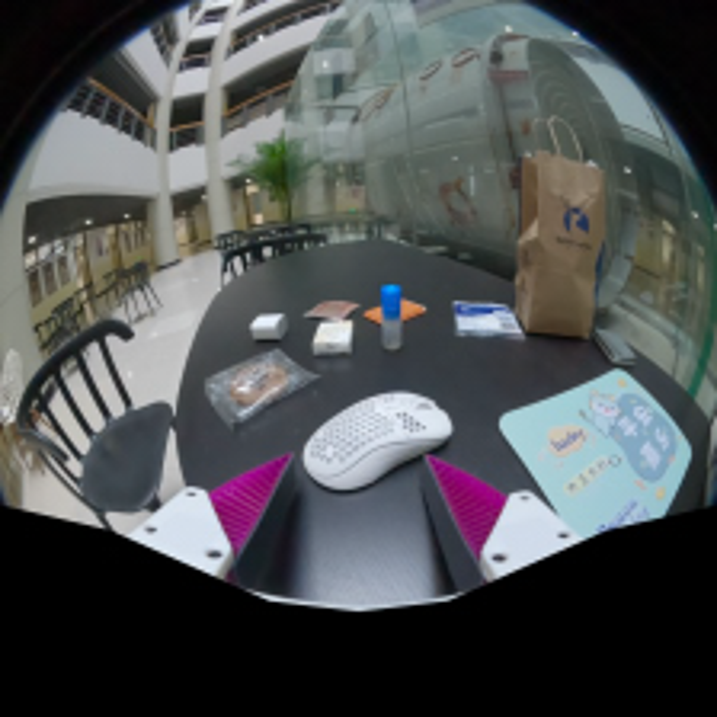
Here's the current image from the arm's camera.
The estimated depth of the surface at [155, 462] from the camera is 52.7cm.
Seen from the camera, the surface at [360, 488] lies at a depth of 19.2cm.
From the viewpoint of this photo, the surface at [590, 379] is 26.5cm away.
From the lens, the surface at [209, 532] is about 7.0cm away.
